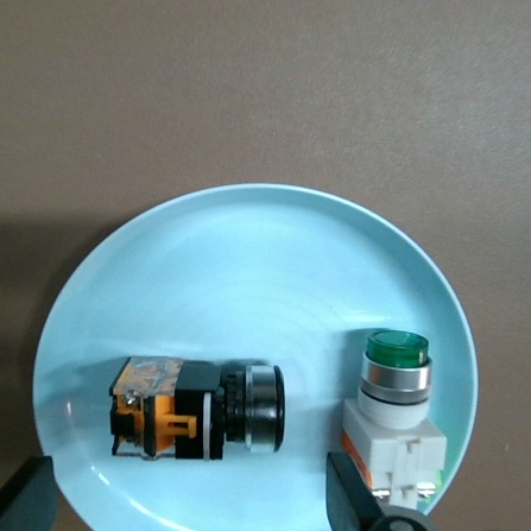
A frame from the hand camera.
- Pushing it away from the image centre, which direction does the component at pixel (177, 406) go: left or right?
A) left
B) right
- A
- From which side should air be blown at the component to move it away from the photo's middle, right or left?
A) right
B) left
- A
